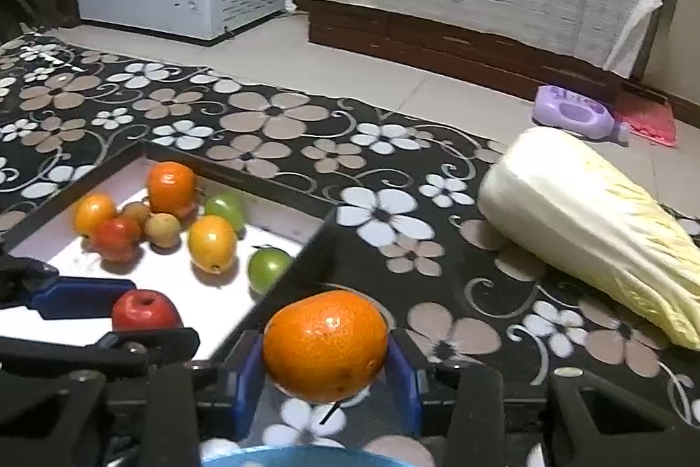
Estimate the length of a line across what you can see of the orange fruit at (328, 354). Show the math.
True size ~ 2.9 cm
Edges: (309, 297), (343, 398)
Size in the image = sqrt((343 - 309)**2 + (398 - 297)**2) = 107 px
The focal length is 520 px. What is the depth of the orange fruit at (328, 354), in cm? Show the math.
Depth = focal length * true size / size in the image = 520 * 2.9 / 107 = 14.1 cm
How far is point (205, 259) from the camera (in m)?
0.315
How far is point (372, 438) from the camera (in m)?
0.248
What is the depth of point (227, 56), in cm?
185.1
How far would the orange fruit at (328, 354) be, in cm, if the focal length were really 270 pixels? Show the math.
Depth = focal length * true size / size in the image = 270 * 2.9 / 107 = 7.3 cm
